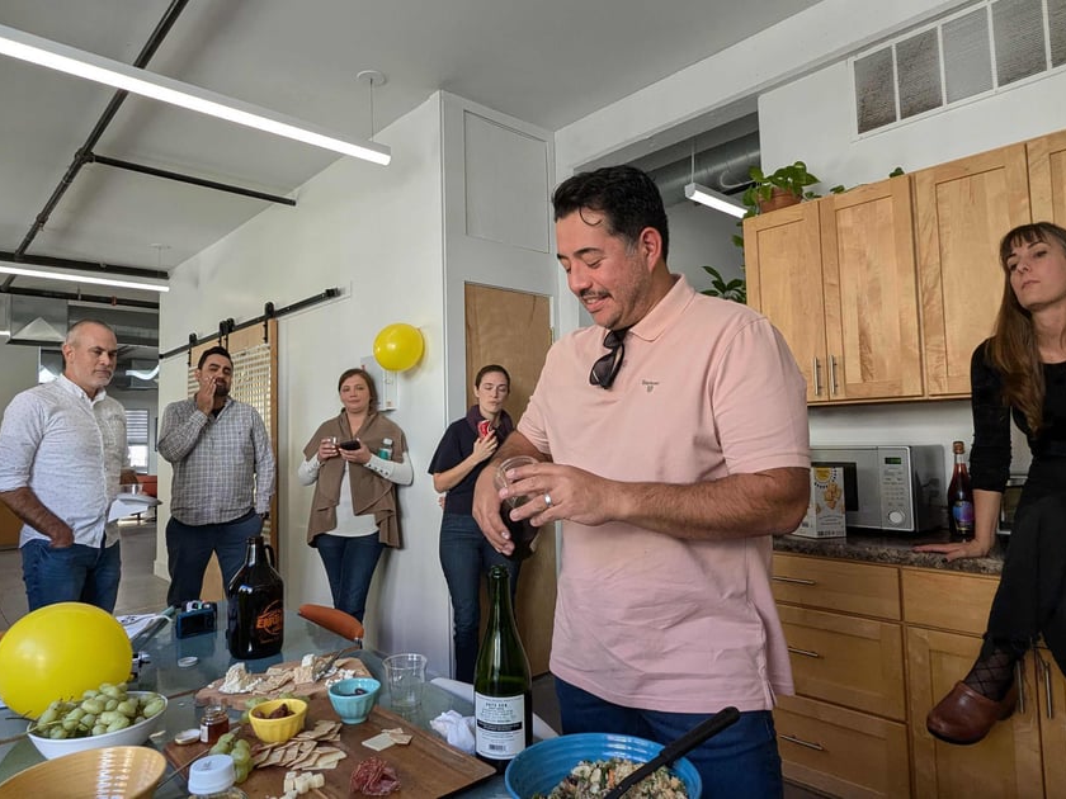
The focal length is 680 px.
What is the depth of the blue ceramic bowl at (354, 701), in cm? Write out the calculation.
Edge pixels: (327, 694), (378, 694)
Actual size: about 8.6 cm
Size in the image = 378 - 327 = 51 px
Distance = focal length * actual size / size in the image = 680 * 8.6 / 51 = 114.7 cm
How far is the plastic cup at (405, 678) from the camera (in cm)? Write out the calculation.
Edge pixels: (405, 653), (405, 709)
Actual size: about 10.7 cm
Size in the image = 709 - 653 = 56 px
Distance = focal length * actual size / size in the image = 680 * 10.7 / 56 = 129.9 cm
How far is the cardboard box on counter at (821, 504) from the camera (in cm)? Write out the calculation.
Edge pixels: (819, 466), (819, 539)
Actual size: about 29.1 cm
Size in the image = 539 - 466 = 73 px
Distance = focal length * actual size / size in the image = 680 * 29.1 / 73 = 271.1 cm
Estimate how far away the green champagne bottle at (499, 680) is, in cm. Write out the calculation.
Edge pixels: (496, 565), (504, 772)
Actual size: about 34.9 cm
Size in the image = sqrt((504 - 496)^2 + (772 - 565)^2) = 207 px
Distance = focal length * actual size / size in the image = 680 * 34.9 / 207 = 114.6 cm
